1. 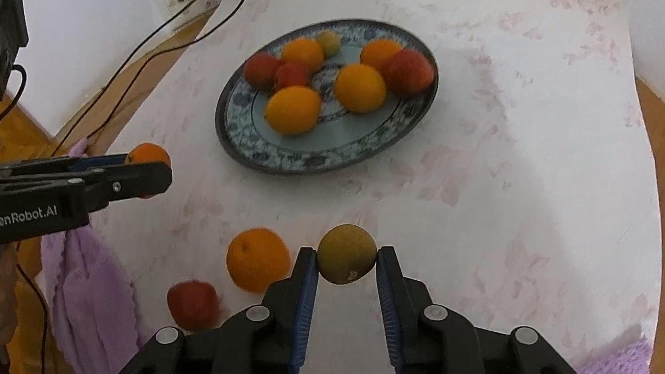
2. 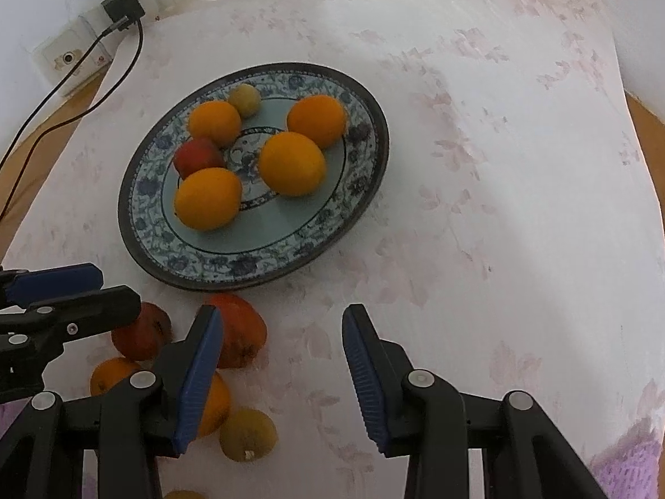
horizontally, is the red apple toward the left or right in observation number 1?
left

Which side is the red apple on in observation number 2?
left

